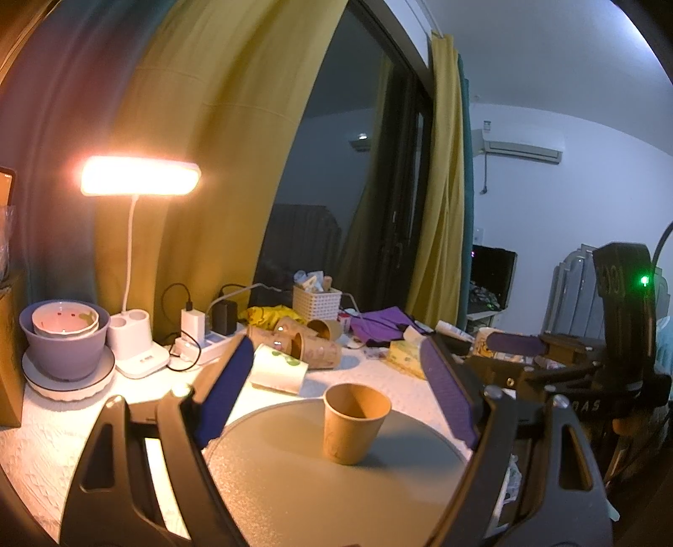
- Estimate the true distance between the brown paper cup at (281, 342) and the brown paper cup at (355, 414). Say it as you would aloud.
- Two hundred twenty-four millimetres
